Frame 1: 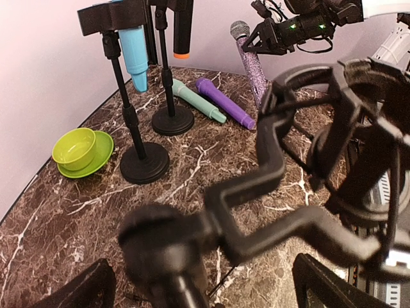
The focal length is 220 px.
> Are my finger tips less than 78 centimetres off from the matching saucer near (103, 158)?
Yep
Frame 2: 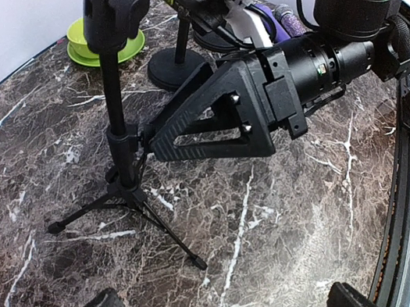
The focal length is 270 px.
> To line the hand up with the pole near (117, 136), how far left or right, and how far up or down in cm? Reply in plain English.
Centering the claw on the pole near (117, 136) means moving it 8.0 centimetres left and 2.7 centimetres up.
